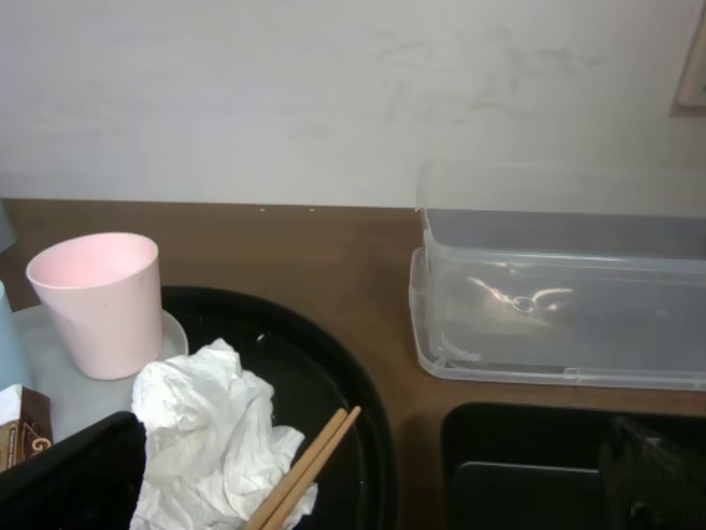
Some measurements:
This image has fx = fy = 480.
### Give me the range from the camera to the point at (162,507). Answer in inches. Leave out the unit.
9.1

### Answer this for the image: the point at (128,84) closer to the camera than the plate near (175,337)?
no

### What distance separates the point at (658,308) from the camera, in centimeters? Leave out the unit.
30.7

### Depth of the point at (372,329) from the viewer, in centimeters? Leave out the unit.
40.0

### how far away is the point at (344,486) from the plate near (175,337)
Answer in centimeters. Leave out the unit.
17.8

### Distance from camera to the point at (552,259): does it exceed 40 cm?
no

